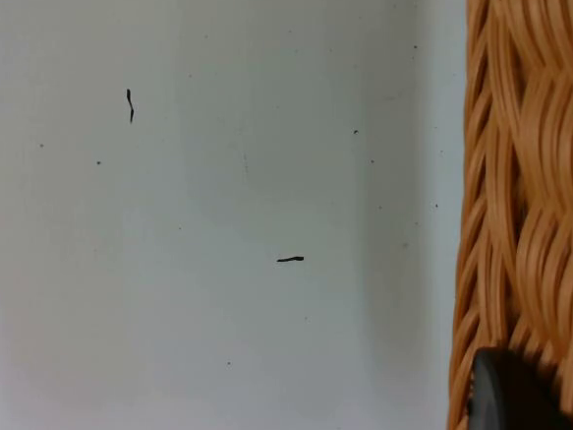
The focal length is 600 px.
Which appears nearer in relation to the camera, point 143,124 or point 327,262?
point 143,124

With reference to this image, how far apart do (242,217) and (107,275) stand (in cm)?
6.5

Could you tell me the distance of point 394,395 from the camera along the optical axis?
0.330 m

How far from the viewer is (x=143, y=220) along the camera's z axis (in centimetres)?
26.3

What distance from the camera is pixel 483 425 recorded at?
11.1 centimetres

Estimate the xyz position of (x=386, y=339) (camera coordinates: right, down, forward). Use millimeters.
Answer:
(54, 68, 325)

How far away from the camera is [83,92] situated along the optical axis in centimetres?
24.9

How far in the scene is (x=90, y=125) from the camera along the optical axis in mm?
251

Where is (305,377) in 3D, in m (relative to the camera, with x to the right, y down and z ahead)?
(0.009, 0.082, 0.305)

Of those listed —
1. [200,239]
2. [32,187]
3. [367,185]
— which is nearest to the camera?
[32,187]

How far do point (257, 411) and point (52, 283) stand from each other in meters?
0.115

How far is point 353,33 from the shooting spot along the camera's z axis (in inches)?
11.87

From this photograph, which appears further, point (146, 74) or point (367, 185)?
point (367, 185)

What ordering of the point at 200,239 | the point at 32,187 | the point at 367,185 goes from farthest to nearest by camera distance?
the point at 367,185, the point at 200,239, the point at 32,187

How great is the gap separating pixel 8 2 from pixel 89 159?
66 mm

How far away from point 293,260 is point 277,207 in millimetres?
28

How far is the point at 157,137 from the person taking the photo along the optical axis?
263 mm

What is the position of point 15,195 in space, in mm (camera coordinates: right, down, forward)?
(-106, -8, 241)

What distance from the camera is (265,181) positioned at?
0.941 ft

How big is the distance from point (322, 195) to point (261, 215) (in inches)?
1.35

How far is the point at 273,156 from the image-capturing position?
0.288 m

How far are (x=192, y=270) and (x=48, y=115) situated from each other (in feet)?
0.288

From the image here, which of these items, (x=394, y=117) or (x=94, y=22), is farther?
(x=394, y=117)
